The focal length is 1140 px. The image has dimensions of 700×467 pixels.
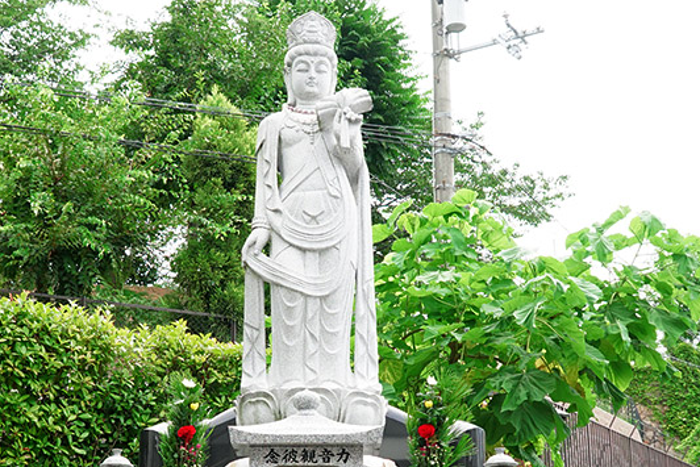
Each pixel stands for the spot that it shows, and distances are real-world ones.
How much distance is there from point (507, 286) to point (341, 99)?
13.3 feet

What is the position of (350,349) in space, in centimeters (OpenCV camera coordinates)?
(0, 109, 1063)

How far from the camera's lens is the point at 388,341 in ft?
46.3

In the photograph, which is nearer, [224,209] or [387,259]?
[387,259]

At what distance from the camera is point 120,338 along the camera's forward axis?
14.4 metres

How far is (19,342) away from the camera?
44.4 feet

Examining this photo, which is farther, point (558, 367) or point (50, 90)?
point (50, 90)

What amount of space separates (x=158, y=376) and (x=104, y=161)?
530 centimetres

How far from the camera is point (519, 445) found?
13069 millimetres

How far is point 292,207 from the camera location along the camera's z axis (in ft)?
34.2

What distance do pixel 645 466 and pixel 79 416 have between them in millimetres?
11454

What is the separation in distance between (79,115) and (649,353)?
10.2 metres

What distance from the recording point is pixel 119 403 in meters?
14.0

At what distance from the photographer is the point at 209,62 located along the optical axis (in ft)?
72.6

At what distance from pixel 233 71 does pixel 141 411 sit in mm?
9652

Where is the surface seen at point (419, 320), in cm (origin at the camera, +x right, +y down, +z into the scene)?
(83, 106, 1377)

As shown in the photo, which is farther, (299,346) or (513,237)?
(513,237)

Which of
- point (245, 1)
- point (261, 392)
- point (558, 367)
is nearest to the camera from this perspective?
point (261, 392)

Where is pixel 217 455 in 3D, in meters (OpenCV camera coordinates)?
(-1.21, 2.03, 10.22)

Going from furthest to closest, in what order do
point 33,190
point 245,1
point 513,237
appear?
point 245,1
point 33,190
point 513,237

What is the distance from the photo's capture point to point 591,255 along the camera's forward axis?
13887mm

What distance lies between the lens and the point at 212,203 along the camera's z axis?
20.0m

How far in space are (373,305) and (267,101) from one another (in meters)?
12.6
